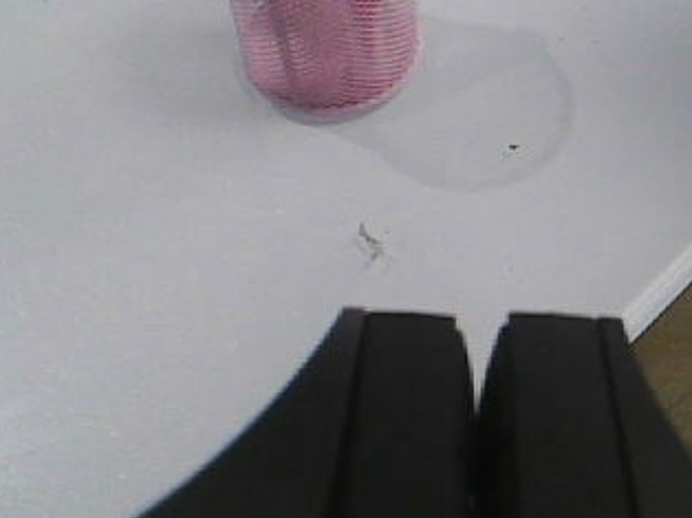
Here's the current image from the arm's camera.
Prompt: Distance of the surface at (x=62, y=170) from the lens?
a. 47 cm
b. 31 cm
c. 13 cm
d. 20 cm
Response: a

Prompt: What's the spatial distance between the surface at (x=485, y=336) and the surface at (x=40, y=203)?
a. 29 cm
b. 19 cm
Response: b

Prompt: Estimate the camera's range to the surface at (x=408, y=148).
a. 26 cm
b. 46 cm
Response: b

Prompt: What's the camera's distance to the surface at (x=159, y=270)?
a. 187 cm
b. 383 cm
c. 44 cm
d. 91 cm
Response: c

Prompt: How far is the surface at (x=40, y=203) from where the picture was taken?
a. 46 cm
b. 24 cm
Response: a

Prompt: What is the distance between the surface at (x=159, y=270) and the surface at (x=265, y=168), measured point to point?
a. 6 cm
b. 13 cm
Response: a

